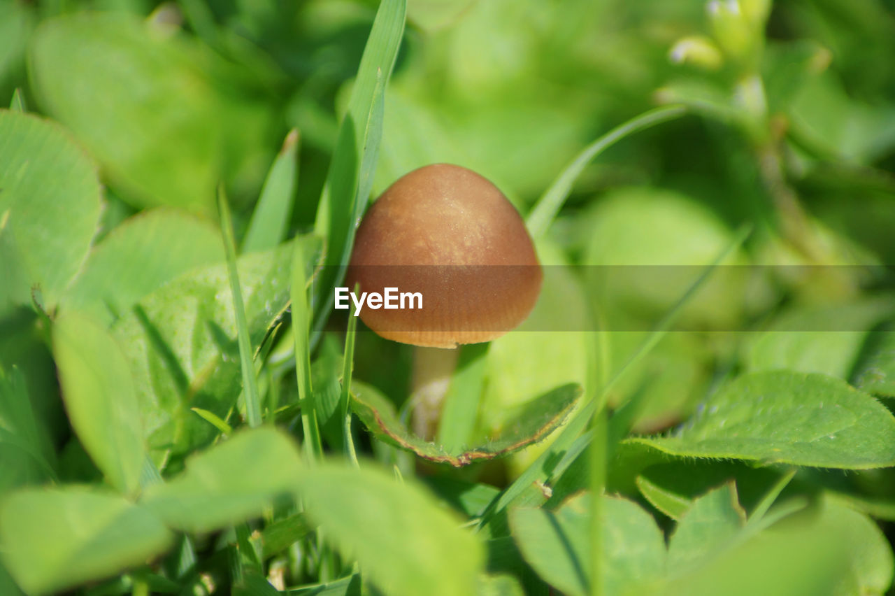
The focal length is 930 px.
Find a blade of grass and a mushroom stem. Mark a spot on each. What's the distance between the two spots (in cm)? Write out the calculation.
Blade of grass: pixel (596, 401), depth ≈ 7.1 cm
Mushroom stem: pixel (431, 387), depth ≈ 8.6 cm
Offset across the image ≈ 1.3 cm
Depth offset = 8.6 - 7.1 = 1.5 cm
Straight-line distance = √(offset across the image² + depth offset²) = √(1.3² + 1.5²) = 2.0 cm
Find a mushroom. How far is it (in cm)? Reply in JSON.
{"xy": [447, 271], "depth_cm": 7.5}
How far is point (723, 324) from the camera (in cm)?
11.1
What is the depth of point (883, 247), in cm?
11.4
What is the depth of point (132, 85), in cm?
10.6
